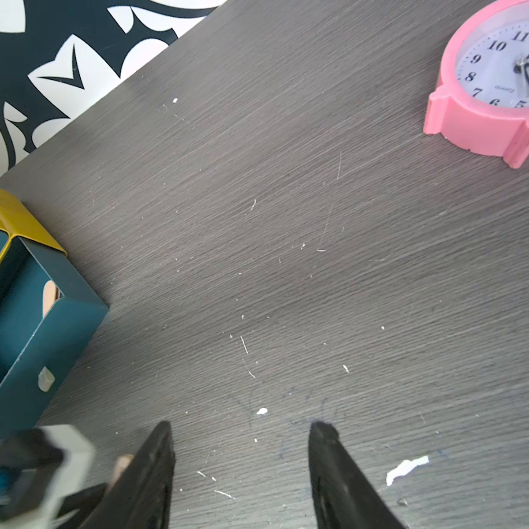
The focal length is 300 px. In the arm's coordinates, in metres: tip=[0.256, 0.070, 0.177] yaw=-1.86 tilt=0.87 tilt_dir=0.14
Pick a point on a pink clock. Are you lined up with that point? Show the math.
Pink clock: pixel (527, 79)
Spot straight below the gripper: (345, 395)
Gap right in the picture ≈ 0.146 m
Gap up in the picture ≈ 0.198 m
Picture right, in the arm's axes = (cos(yaw), sin(yaw)) = (cos(-1.86), sin(-1.86)) = (-0.285, -0.958)
Picture up, in the arm's axes = (-sin(yaw), cos(yaw)) = (0.958, -0.285)
Move = gap right × picture right + gap up × picture up = 0.146 × (-0.285, -0.958) + 0.198 × (0.958, -0.285) = (0.148, -0.196) m
New position = tip + move = (0.256, 0.070) + (0.148, -0.196) = (0.404, -0.126) m
Length of the move = √(0.148² + (-0.196)²) = 0.246 m
Lined up (within 0.02 m)? 0.246 ≥ 0.02, so no
